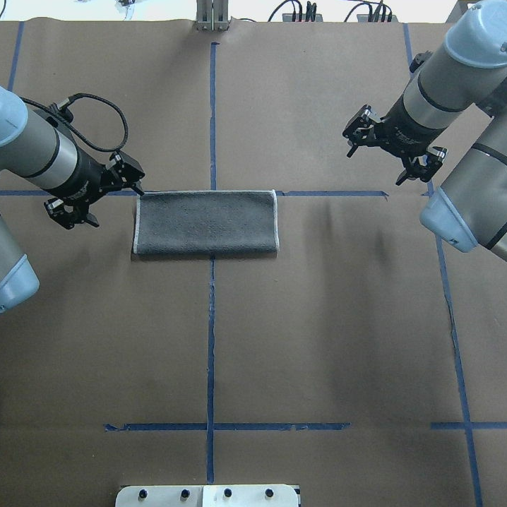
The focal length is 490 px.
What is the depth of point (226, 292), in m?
0.829
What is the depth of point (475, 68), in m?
0.535
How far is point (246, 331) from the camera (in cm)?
80.9
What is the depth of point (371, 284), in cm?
84.1
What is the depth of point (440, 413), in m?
0.764
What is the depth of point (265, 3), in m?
1.201
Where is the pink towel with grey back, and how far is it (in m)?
(166, 221), 0.867 m
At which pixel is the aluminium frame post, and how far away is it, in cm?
(212, 14), 99.0 cm
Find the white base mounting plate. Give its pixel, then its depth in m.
(166, 495), 0.706 m
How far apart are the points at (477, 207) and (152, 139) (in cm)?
59.0
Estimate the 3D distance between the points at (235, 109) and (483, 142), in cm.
51.1
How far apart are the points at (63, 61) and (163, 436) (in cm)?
74.6
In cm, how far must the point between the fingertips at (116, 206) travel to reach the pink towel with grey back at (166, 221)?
9.5
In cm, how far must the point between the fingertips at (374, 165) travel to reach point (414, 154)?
9.2
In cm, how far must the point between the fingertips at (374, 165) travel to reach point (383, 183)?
9.7
